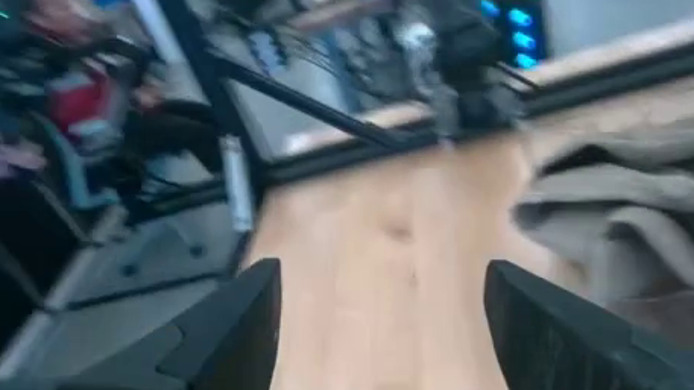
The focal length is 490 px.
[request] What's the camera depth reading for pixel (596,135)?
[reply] about 34.8 centimetres
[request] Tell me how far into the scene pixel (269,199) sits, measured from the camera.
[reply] about 79.5 centimetres
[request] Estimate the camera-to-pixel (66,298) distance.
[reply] about 251.0 centimetres
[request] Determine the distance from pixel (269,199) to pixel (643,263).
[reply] about 59.4 centimetres
